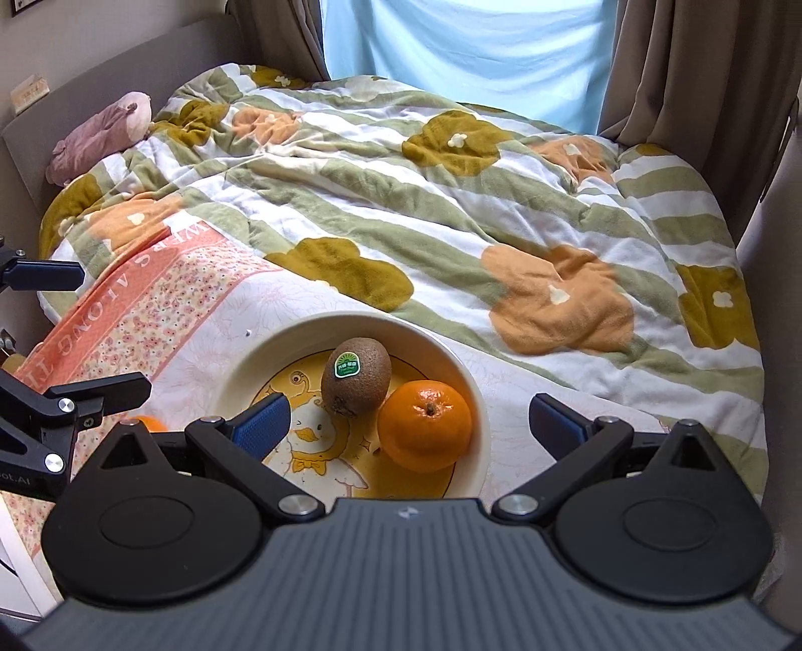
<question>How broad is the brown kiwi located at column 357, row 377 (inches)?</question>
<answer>Something like 1.9 in.</answer>
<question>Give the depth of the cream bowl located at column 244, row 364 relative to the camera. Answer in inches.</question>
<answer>It's roughly 10.6 in from the lens.</answer>
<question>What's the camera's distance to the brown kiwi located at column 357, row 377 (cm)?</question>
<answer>It's about 24.9 cm away.</answer>
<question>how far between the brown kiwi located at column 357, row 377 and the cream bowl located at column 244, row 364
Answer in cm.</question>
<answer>roughly 9.5 cm</answer>
